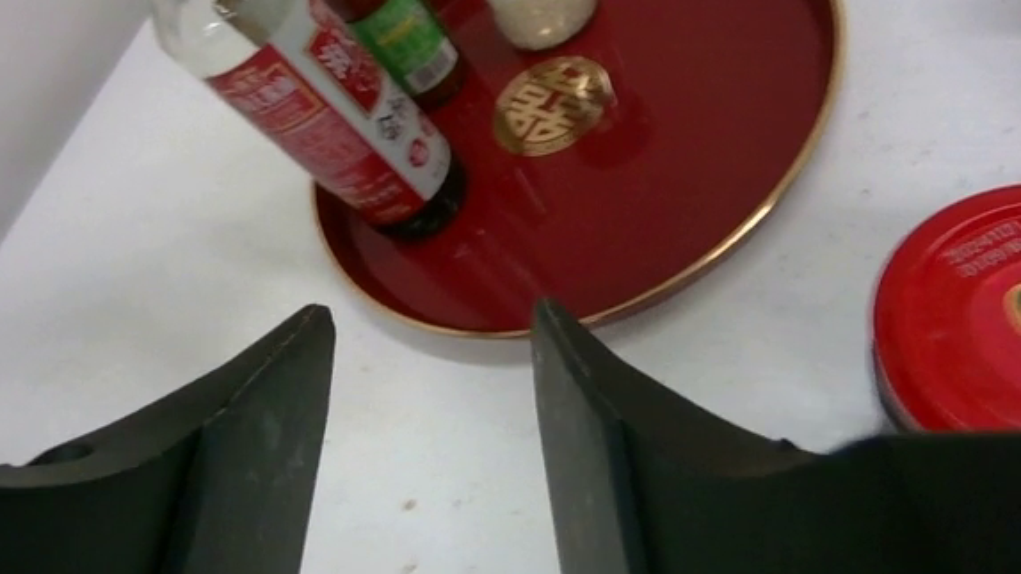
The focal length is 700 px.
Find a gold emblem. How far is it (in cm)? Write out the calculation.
Pixel: (552, 103)
Edge pixels: (494, 134), (607, 78)
Span in pixels = sqrt((607 - 494)**2 + (134 - 78)**2) = 126 px
Real span ~ 7.1 cm
Distance = focal length * real span / span in pixels = 700 * 7.1 / 126 = 39.4 cm
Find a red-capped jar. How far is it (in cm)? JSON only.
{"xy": [947, 299], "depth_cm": 14.0}
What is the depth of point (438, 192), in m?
0.373
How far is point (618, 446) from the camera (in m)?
0.073
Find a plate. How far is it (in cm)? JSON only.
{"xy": [616, 185], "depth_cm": 35.1}
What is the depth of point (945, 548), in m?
0.030
